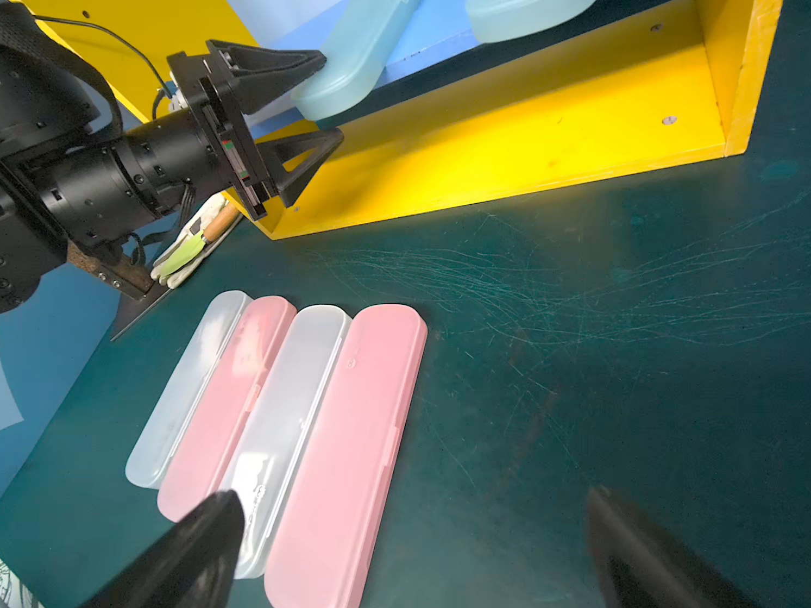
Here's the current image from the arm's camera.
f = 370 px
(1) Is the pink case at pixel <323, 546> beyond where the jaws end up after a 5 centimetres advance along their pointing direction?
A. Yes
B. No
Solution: A
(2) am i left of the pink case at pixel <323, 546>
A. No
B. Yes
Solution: A
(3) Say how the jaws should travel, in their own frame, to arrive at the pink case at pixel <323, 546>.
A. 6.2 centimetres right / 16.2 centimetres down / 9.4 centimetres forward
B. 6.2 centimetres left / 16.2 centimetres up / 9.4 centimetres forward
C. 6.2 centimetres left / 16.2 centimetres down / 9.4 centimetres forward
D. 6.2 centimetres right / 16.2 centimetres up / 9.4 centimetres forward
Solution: C
